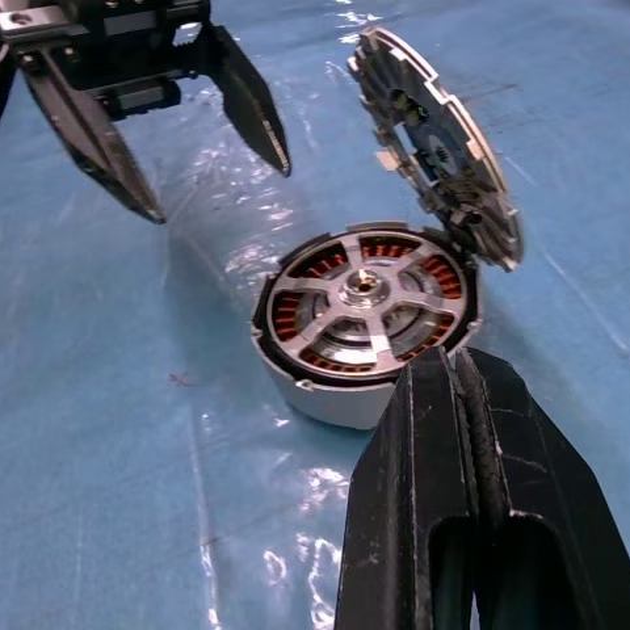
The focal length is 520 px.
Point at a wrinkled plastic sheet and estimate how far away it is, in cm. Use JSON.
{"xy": [156, 492], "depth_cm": 18.7}
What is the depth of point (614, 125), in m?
0.323
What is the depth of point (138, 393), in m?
0.220
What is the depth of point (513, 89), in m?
0.372
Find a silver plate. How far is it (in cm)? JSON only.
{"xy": [445, 158], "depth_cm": 16.4}
